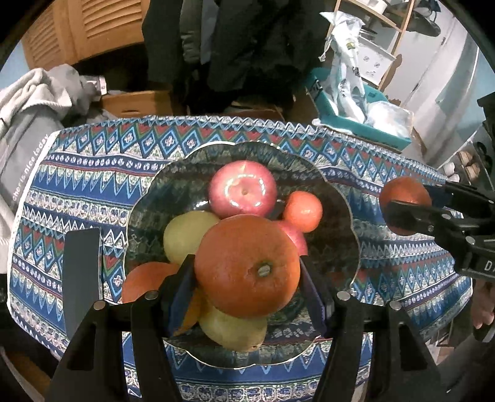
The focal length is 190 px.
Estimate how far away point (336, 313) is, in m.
0.065
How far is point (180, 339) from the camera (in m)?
0.134
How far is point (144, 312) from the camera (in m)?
0.059
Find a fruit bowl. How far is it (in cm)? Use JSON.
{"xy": [178, 190], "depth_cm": 20.8}
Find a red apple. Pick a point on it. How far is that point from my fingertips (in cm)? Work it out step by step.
Where the fingertips would meet: at (245, 257), depth: about 13.1 cm
Red apple: at (243, 187), depth: about 18.1 cm
Ahead = object depth - fingertip depth = 18.1 - 13.1 = 5.0 cm
Right of the fingertips: about -0.2 cm
Down from the fingertips: about -5.5 cm
Straight-line distance = sqrt(ahead^2 + right^2 + down^2) = sqrt(5.0^2 + (-0.2)^2 + (-5.5)^2) = 7.4 cm
